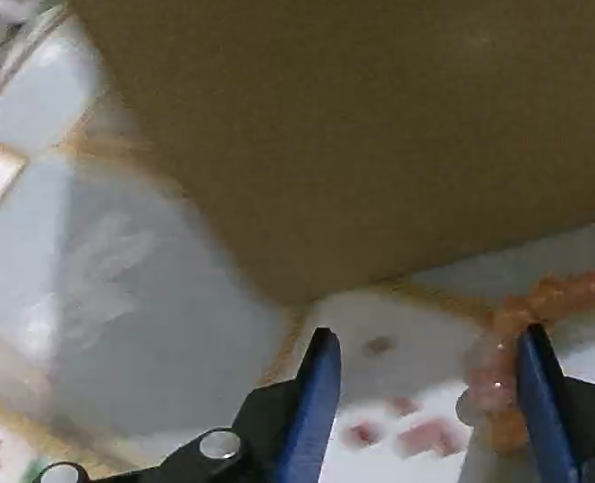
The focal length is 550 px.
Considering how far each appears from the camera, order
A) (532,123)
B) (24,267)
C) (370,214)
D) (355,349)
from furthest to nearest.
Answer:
(24,267), (355,349), (370,214), (532,123)

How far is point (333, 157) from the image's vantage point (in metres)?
0.099

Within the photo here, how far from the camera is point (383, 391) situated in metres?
0.130

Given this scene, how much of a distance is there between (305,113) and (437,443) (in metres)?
0.081

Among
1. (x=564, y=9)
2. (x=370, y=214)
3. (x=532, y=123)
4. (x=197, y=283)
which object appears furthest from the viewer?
(x=197, y=283)

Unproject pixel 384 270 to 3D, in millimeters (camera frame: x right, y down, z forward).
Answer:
(22, 7, 138)

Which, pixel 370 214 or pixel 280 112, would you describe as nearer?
pixel 280 112

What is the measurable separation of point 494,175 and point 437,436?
0.203 ft

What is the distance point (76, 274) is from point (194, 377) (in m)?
0.062

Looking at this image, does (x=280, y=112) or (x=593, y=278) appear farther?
(x=593, y=278)

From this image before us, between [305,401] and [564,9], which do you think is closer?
[564,9]

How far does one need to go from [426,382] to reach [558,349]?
0.110 ft

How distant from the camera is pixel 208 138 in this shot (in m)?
0.091

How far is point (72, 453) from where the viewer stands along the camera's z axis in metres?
0.146

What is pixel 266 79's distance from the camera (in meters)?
0.081

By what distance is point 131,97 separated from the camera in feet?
0.268

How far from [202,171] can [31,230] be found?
131 millimetres

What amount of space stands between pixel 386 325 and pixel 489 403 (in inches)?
1.32

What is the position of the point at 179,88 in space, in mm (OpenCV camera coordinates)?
(-19, -23, 81)

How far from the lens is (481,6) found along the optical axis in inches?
2.82

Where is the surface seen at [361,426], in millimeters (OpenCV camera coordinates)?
(14, 45, 127)

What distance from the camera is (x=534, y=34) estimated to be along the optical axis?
0.251 feet

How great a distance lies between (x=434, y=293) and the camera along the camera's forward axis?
0.139 metres
